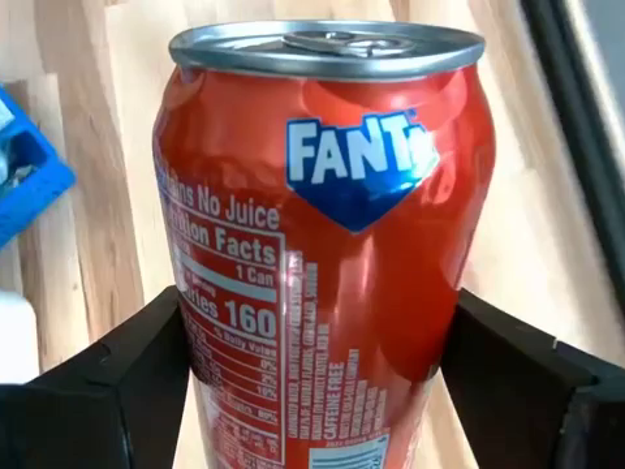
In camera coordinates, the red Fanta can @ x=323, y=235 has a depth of 6cm.
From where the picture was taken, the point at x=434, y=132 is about 6cm away.
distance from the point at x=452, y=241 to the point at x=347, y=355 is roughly 3cm
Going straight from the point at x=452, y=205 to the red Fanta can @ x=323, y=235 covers 2cm.
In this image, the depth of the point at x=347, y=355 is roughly 8cm.
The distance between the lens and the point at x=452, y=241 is 7cm.
